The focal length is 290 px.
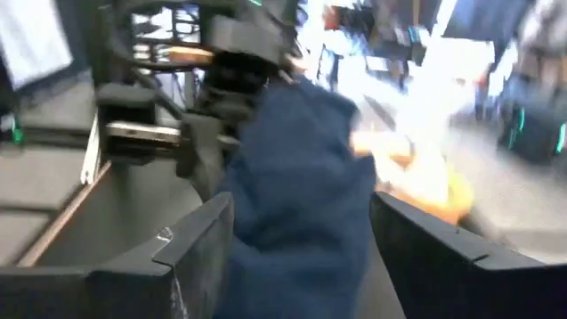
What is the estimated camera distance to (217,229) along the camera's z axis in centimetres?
8.3

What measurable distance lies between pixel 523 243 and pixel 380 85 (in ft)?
9.234

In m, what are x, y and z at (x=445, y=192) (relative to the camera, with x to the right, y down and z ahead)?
(0.309, 0.064, 0.550)

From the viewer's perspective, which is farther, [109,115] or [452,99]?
[452,99]

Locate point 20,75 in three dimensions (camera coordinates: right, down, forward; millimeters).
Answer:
(-2343, -750, 2528)

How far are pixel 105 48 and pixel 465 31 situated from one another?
175.49 inches

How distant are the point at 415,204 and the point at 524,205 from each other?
2.270m

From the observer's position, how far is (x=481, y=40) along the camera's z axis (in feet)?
12.079

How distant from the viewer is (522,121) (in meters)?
2.851

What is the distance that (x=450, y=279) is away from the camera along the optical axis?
0.212ft

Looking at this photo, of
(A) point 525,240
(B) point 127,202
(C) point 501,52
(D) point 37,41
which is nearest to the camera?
(B) point 127,202

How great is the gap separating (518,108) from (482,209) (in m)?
1.541

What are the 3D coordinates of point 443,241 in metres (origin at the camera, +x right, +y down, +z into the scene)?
(0.038, 0.019, 0.068)

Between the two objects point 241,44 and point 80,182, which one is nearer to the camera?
point 241,44

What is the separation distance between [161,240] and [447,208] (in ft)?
1.925

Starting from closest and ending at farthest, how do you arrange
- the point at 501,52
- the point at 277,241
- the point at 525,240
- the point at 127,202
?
the point at 277,241
the point at 127,202
the point at 525,240
the point at 501,52

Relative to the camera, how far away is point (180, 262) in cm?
6.0

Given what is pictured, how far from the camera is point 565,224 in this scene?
2023 mm

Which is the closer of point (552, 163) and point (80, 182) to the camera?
point (80, 182)

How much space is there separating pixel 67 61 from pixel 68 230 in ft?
11.662

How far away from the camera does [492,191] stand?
228.1 cm

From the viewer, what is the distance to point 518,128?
9.440 feet

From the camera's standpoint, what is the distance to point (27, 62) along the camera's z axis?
257.7cm
